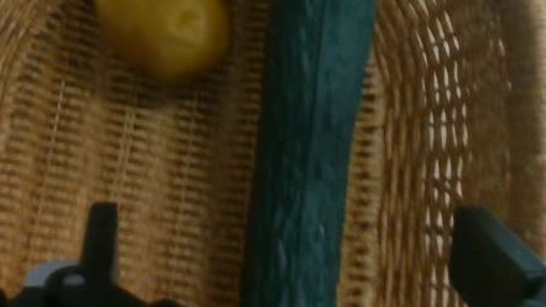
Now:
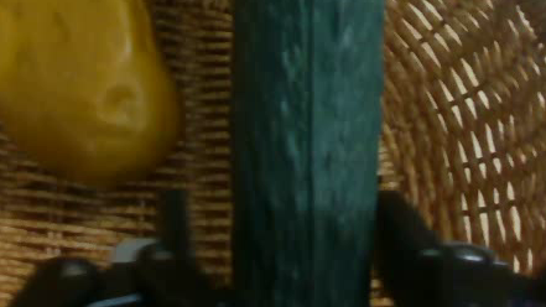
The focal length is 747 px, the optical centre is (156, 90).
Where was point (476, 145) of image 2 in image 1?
[445, 76]
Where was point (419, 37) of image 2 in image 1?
out of view
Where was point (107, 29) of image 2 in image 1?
out of view
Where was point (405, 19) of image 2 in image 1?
out of view
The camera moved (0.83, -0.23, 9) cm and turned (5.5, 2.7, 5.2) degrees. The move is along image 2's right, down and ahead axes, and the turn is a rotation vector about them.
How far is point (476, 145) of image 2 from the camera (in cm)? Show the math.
Same point in image 1: (445, 76)
Lens distortion: small
With the camera's turn undone = (445, 76) rotated by (-5.5, -2.7, -5.2) degrees = (406, 123)
Parallax in x = 406 − 476 = -70 px
Pixels from centre = 406 − 156 = 250 px
Depth = (focal length × move right − pixels from centre × move ahead) / parallax = (747 × 0.83 − 250 × 9) / (-70) = (620.01 − 2250) / (-70) = -1629.99 / (-70) = 23.3 cm
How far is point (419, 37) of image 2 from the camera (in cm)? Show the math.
Same point in image 1: out of view, so can't triangulate
Estimated depth ≈ 24.2 cm
